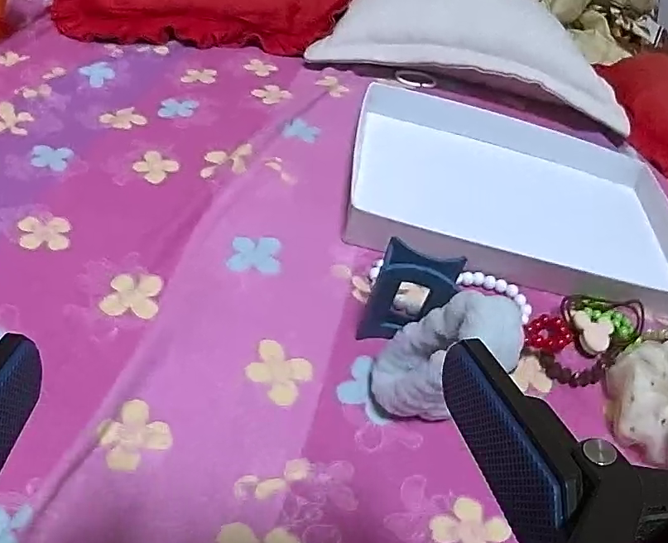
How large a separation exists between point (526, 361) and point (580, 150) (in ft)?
0.943

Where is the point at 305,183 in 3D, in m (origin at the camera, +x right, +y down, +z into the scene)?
(-0.022, -0.069, 0.398)

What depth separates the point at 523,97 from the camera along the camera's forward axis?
2.019 feet

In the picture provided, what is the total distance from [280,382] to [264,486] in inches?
2.44

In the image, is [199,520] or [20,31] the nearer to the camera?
[199,520]

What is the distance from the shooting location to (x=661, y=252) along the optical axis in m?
0.438

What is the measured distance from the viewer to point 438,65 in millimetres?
545

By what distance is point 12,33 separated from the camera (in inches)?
18.79

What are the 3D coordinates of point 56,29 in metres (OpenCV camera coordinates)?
(-0.337, -0.298, 0.512)

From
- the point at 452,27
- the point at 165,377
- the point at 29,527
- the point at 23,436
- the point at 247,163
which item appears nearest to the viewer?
the point at 29,527

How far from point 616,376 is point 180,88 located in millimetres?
463

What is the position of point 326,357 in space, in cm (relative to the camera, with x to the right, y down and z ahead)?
(-0.3, 5.0, 29.2)

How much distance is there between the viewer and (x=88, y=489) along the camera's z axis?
20.6 cm

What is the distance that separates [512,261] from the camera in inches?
13.24

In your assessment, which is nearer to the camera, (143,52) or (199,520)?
(199,520)

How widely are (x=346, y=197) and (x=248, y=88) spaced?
0.613 ft

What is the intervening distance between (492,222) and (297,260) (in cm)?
17.2

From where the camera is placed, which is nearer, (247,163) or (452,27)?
(247,163)

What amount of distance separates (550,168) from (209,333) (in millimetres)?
388

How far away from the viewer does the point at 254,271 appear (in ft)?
1.068

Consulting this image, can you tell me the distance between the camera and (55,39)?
493 millimetres

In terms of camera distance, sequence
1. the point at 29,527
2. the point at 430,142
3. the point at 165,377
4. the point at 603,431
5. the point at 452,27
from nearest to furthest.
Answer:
the point at 29,527 < the point at 165,377 < the point at 603,431 < the point at 430,142 < the point at 452,27

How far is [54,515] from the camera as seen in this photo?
0.192m
